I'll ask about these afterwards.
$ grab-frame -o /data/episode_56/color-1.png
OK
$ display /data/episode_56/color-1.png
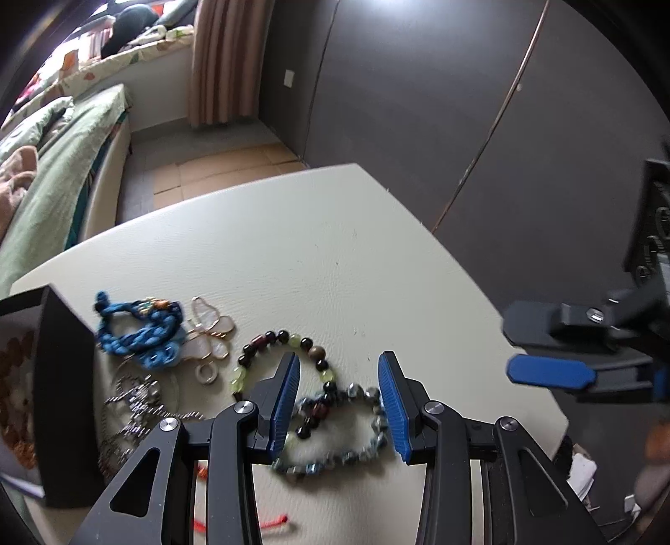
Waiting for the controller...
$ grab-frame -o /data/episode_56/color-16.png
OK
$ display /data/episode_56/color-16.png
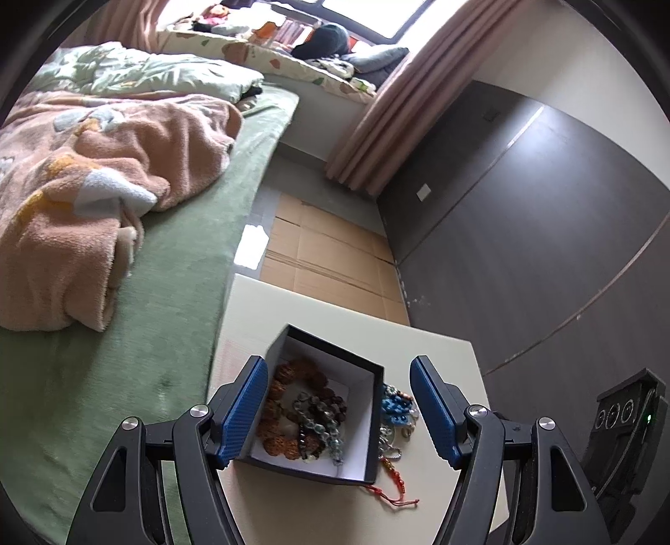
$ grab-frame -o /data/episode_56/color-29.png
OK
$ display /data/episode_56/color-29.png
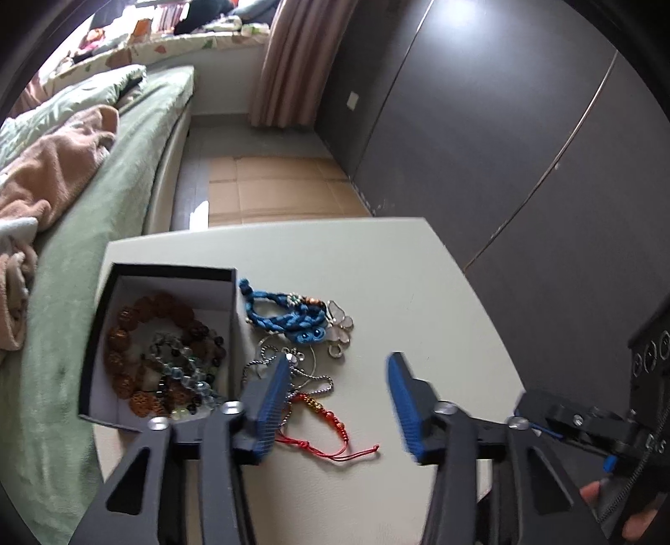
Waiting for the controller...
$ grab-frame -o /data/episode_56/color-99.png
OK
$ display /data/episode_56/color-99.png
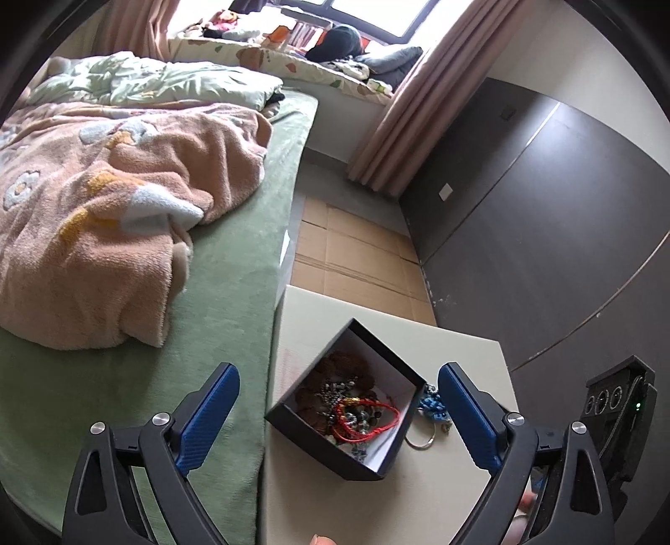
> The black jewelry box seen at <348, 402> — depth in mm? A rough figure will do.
225
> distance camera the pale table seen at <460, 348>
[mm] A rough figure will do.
393
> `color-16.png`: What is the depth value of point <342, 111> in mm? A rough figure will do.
1319
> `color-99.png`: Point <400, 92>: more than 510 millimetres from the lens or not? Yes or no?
Yes.
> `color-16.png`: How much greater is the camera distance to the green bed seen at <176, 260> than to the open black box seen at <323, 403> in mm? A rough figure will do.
33
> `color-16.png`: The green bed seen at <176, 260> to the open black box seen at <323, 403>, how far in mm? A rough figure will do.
219
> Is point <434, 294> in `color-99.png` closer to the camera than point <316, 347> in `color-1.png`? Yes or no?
No.
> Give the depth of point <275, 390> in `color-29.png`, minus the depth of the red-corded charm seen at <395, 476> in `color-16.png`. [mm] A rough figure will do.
-140
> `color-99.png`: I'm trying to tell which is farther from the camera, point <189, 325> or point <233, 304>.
point <233, 304>
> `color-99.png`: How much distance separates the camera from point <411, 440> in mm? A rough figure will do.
256
